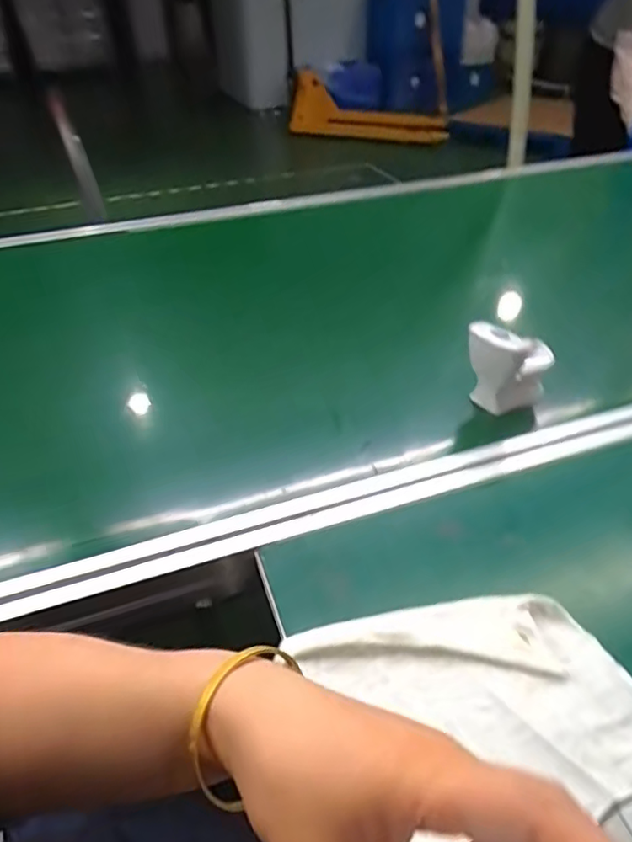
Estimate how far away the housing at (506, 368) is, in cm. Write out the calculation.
Edge pixels: (497, 325), (497, 416)
Real size: about 10.3 cm
Size in the image = 416 - 325 = 91 px
Focal length: about 570 px
Distance = focal length * real size / size in the image = 570 * 10.3 / 91 = 64.5 cm
